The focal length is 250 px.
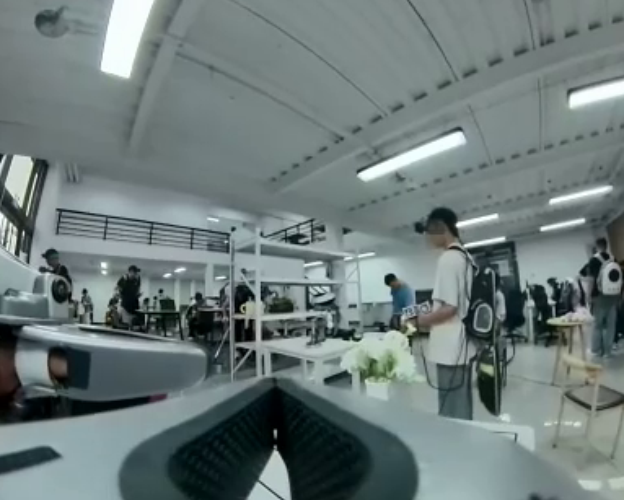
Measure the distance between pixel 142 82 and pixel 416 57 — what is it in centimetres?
225.3

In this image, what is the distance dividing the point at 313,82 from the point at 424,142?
120.7 cm

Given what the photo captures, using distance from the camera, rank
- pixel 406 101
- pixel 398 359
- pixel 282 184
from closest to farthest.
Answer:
pixel 398 359
pixel 406 101
pixel 282 184

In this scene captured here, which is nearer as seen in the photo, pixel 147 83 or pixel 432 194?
pixel 147 83

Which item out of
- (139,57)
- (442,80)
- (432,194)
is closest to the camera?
(139,57)

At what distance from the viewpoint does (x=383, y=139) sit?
241.9 centimetres

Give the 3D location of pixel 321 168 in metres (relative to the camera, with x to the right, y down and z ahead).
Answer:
(0.131, -1.002, 2.939)

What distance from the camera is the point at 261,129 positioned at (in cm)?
245.0

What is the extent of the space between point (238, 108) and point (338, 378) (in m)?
3.786

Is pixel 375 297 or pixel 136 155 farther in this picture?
pixel 375 297

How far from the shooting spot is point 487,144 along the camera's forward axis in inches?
108.67

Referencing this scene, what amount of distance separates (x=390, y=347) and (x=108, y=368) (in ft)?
1.796

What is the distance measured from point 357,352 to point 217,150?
9.424 feet

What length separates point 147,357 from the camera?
104 millimetres

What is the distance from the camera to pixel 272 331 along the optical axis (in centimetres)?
381.5

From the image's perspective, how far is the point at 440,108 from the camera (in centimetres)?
194.3

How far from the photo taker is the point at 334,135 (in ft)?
8.725

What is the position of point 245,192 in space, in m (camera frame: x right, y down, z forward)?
(-0.965, -0.843, 3.434)

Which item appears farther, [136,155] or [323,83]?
[136,155]

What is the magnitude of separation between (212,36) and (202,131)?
113.2 cm

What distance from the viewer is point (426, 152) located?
2338 mm

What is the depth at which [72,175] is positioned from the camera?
519.7 cm

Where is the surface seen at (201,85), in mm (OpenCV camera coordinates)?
(-917, -1437, 1751)
